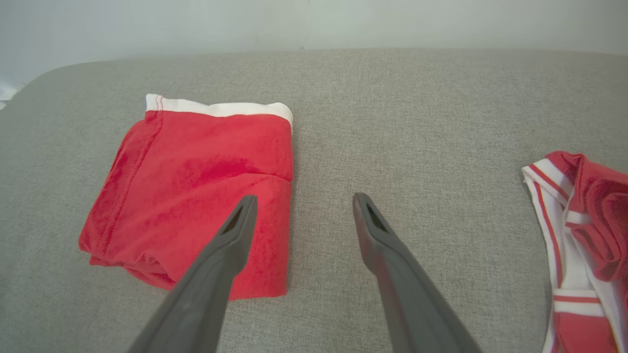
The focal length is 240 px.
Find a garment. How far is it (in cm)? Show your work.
Position in the image: (203, 155)
Endpoints: (101, 190), (289, 203)
Span in the image = √((289 − 101)² + (203 − 190)²) = 188 px
Real span ≈ 15.7 cm
Depth = focal length × real span ÷ span in the image = 240 × 15.7 ÷ 188 = 20.0 cm
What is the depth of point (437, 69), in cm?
27.9
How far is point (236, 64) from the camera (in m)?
0.334
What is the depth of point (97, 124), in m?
0.307
